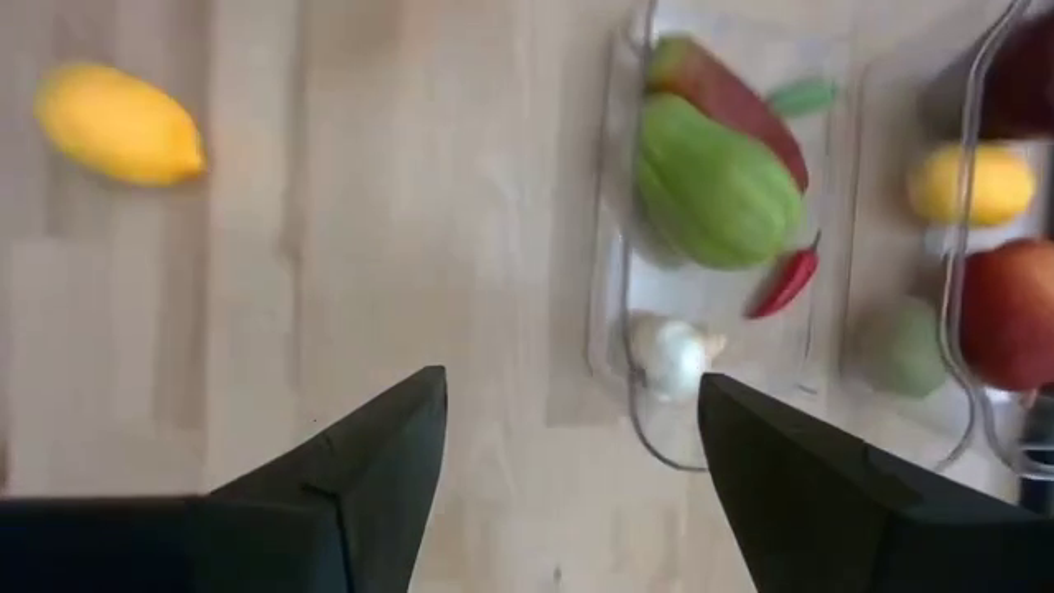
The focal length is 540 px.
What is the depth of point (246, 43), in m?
0.28
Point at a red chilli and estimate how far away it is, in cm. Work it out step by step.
Position in the image: (802, 262)
Edge pixels: (765, 317), (819, 240)
Apparent span = sqrt((819 - 765)^2 + (317 - 240)^2) = 94 px
Actual span ≈ 6.2 cm
Distance from the camera = focal length * actual span / apparent span = 540 * 6.2 / 94 = 35.6 cm
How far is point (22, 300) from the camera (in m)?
0.27
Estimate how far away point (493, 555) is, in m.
0.32
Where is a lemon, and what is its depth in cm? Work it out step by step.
Position in the image: (119, 126)
Edge pixels: (102, 173), (142, 81)
Apparent span = sqrt((142 - 102)^2 + (173 - 81)^2) = 100 px
Actual span ≈ 4.6 cm
Distance from the camera = focal length * actual span / apparent span = 540 * 4.6 / 100 = 24.8 cm
